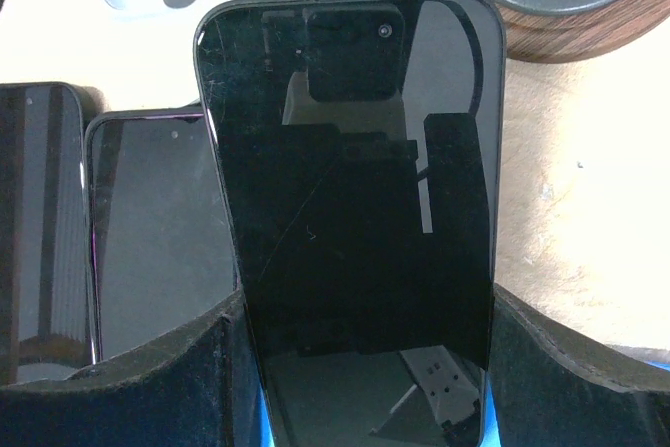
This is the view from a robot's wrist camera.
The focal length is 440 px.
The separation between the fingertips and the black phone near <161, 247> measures 91 millimetres.
